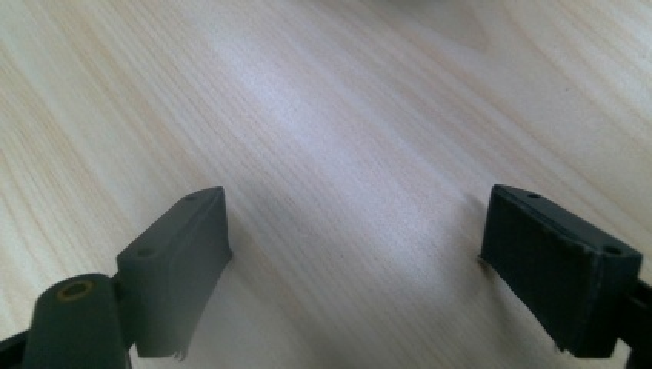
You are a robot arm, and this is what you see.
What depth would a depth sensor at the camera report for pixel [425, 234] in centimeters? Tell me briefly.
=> The z-distance from the camera to pixel [425, 234] is 10.4 cm.
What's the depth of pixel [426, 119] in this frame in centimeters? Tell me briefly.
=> Judging by eye, pixel [426, 119] is 11.2 cm from the camera.
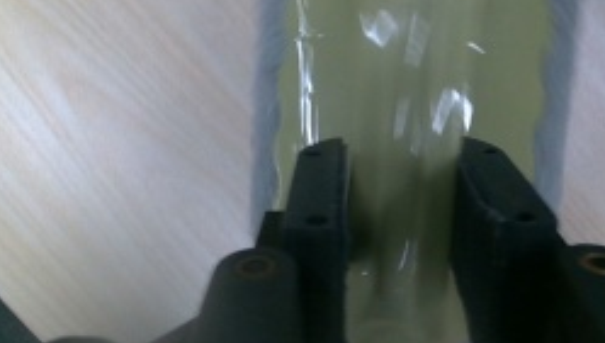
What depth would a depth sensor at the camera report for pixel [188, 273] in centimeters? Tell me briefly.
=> The z-distance from the camera to pixel [188, 273] is 17.4 cm.
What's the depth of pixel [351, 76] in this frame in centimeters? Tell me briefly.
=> Judging by eye, pixel [351, 76] is 10.3 cm from the camera.
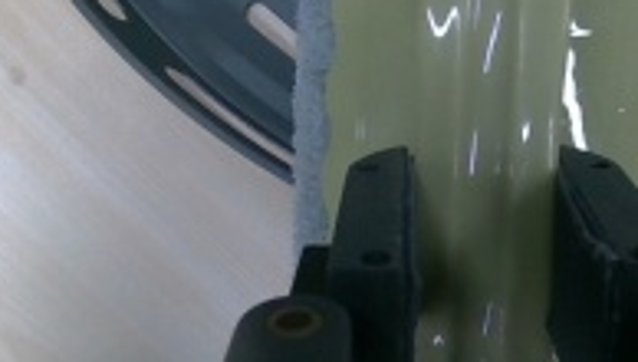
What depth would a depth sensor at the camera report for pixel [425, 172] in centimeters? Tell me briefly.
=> The z-distance from the camera to pixel [425, 172] is 10.1 cm.
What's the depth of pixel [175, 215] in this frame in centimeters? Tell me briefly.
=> Judging by eye, pixel [175, 215] is 26.7 cm from the camera.
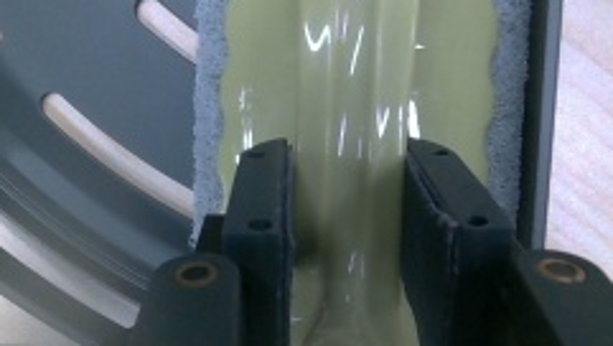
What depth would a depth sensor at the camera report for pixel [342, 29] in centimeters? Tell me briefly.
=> The z-distance from the camera to pixel [342, 29] is 9.6 cm.
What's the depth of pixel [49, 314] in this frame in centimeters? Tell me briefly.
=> Judging by eye, pixel [49, 314] is 13.6 cm from the camera.
